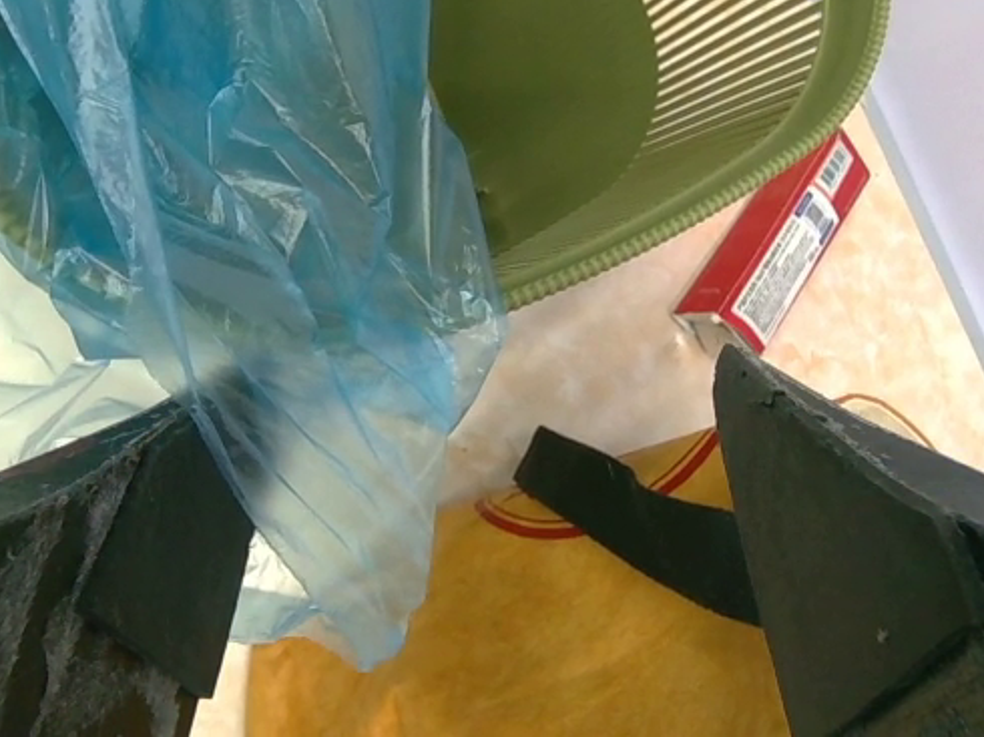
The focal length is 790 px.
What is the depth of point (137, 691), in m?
0.091
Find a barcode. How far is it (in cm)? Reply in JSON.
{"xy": [836, 165], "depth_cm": 55.9}
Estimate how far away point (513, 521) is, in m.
0.364
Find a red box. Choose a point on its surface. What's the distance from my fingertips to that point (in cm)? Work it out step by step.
Where the fingertips would meet: at (498, 368), depth ≈ 14.9 cm
Red box: at (744, 294), depth ≈ 50.1 cm
Forward = object depth - fingertip depth = 50.1 - 14.9 = 35.2 cm
Right of the fingertips ≈ 14.8 cm
Down from the fingertips ≈ 0.1 cm
Straight-line distance = sqrt(forward^2 + right^2 + down^2) = sqrt(35.2^2 + 14.8^2 + 0.1^2) = 38.2 cm
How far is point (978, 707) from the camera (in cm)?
6.9
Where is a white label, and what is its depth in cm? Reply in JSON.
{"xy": [806, 233], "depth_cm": 53.4}
